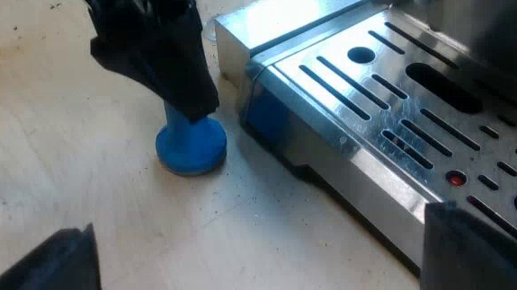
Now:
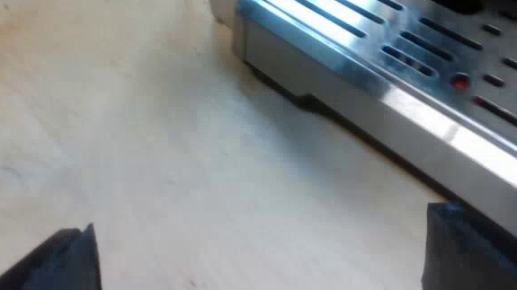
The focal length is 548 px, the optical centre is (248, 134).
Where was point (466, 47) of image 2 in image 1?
[463, 144]
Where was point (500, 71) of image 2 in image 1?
[495, 174]
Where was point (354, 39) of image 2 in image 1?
[357, 119]
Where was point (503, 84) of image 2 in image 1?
[497, 188]
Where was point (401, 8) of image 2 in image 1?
[405, 97]
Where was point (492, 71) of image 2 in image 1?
[487, 173]
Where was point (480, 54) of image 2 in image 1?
[477, 154]
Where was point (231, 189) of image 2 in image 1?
[218, 249]
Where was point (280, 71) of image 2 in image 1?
[280, 137]
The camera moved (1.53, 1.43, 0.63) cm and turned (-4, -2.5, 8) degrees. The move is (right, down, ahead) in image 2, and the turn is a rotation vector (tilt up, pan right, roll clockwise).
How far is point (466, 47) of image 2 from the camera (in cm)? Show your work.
Same point in image 1: (463, 144)
Lens distortion: small
Corrected for the turn = (463, 144) rotated by (4, 2.5, -8) degrees = (488, 73)
Parallax in y = 73 - 47 = 26 px
Pixels from centre = 73 - 134 = -61 px
Depth = (focal length * move down - pixels from centre * move ahead) / parallax = (548 * 1.43 - (-61) * 0.63) / 26 = (783.64 - (-38.43)) / 26 = 822.07 / 26 = 31.6 cm
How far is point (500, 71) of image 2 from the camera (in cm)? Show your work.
Same point in image 1: (495, 174)
Lens distortion: small
Corrected for the turn = (495, 174) rotated by (4, 2.5, -8) degrees = (525, 99)
Parallax in y = 99 - 71 = 28 px
Pixels from centre = 99 - 134 = -35 px
Depth = (focal length * move down - pixels from centre * move ahead) / parallax = (548 * 1.43 - (-35) * 0.63) / 28 = (783.64 - (-22.05)) / 28 = 805.69 / 28 = 28.8 cm
